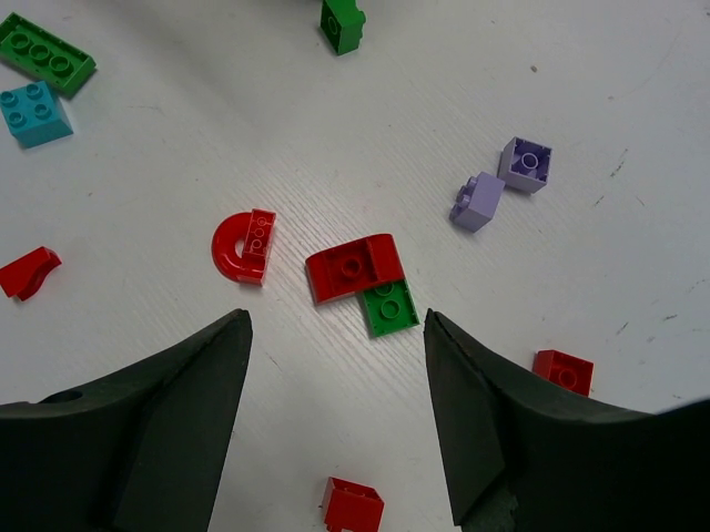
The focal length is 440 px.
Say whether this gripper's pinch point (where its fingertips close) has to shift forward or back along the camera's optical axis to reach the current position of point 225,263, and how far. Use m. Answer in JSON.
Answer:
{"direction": "forward", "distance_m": 0.145}

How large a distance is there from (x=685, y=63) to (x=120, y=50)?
49.0 centimetres

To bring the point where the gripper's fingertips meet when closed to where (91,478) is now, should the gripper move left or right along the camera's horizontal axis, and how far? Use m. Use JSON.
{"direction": "left", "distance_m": 0.031}

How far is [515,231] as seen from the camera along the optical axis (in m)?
0.338

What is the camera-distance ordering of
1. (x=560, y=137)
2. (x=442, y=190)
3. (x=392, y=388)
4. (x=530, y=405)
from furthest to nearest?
(x=560, y=137)
(x=442, y=190)
(x=392, y=388)
(x=530, y=405)

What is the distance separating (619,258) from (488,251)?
0.365 ft

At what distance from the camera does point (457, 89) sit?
0.359 meters

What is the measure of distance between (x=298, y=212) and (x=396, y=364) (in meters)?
0.129

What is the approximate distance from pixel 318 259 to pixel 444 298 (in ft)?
0.319

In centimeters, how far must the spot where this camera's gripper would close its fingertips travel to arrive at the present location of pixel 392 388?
16.5

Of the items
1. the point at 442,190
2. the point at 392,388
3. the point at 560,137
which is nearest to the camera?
the point at 392,388

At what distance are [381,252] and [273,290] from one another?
80 millimetres

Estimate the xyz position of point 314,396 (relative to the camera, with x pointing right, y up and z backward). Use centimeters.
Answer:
(-2.7, -8.3, -29.0)

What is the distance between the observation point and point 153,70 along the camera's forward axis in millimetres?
326

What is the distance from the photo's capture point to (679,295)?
13.59 inches

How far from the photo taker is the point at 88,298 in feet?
0.933

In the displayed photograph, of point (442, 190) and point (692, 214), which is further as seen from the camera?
point (692, 214)

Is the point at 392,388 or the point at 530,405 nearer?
the point at 530,405

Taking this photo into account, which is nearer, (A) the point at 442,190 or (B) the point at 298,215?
(B) the point at 298,215

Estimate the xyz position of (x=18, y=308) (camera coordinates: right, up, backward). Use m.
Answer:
(-0.218, -0.023, -0.277)

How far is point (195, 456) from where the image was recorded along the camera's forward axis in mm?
101

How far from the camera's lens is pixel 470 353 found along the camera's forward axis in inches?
4.16

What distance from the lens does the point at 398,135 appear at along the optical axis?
1.121 ft

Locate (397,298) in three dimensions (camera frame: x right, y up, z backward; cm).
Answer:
(2.9, -1.8, -29.9)

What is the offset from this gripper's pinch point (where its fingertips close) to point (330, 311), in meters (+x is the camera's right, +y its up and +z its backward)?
(-0.011, -0.011, -0.155)

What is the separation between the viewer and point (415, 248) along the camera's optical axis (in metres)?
0.323

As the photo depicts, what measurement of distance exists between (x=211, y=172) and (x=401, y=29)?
0.202 metres
